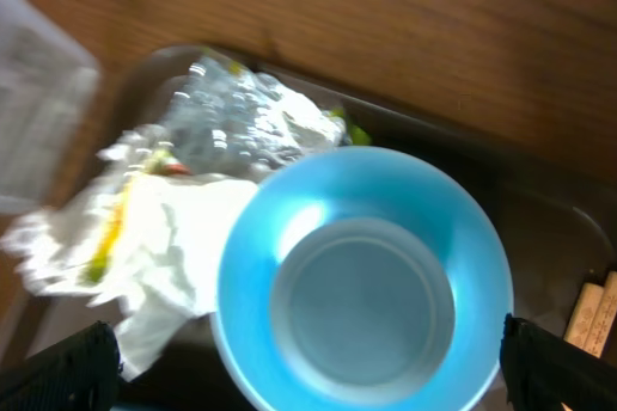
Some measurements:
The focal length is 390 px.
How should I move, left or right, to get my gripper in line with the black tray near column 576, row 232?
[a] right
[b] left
a
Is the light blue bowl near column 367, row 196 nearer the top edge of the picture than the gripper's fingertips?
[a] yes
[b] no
a
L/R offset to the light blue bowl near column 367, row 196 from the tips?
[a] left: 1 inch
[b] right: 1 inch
b
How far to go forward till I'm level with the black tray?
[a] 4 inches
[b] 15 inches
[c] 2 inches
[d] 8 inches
a
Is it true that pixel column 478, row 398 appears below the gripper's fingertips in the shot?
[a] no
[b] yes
b
